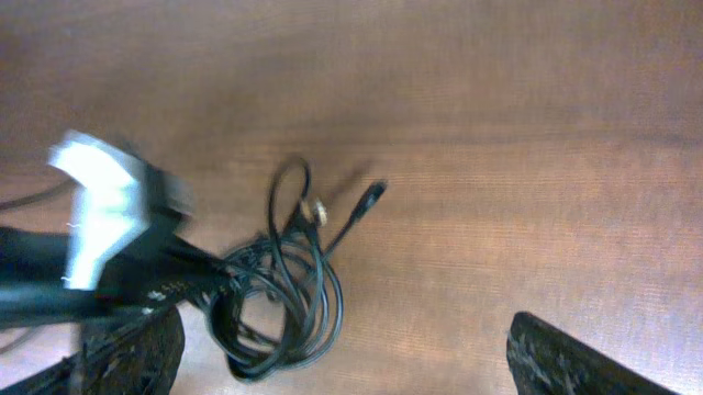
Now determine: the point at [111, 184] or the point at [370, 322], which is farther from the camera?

The point at [370, 322].

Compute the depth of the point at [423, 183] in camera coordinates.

33.8 cm.

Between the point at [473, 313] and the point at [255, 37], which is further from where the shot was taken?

The point at [255, 37].

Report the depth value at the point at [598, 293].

27.4 cm.

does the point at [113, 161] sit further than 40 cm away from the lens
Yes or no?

No.

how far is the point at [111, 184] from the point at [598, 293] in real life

34.5 cm.

